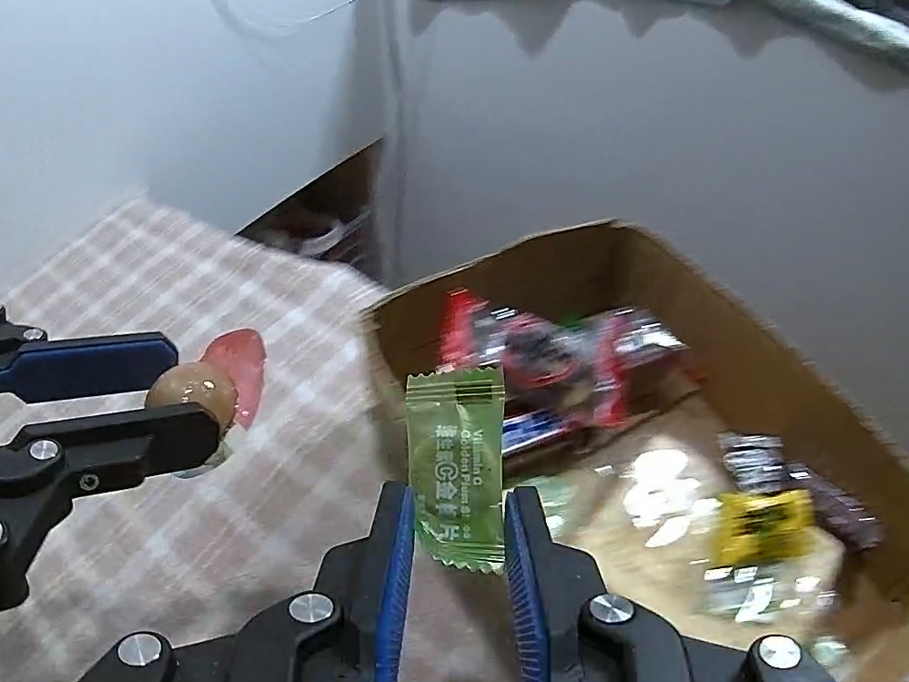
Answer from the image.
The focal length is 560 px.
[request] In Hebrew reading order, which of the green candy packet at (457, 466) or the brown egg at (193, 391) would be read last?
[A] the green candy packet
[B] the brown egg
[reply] B
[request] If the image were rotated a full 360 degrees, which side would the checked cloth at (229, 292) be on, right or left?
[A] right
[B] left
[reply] B
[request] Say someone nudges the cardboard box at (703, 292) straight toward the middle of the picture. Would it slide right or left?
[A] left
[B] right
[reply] A
